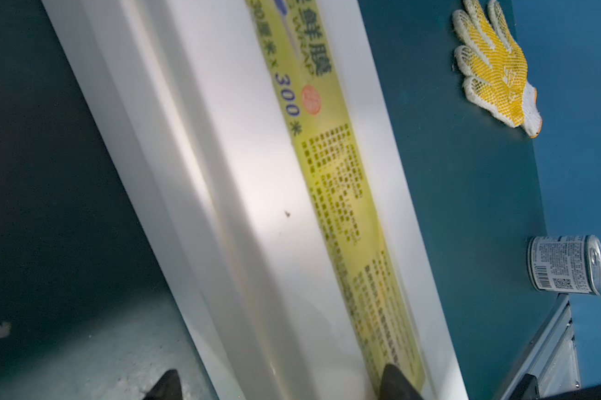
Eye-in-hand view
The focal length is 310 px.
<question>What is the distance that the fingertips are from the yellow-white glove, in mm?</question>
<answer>About 418 millimetres</answer>
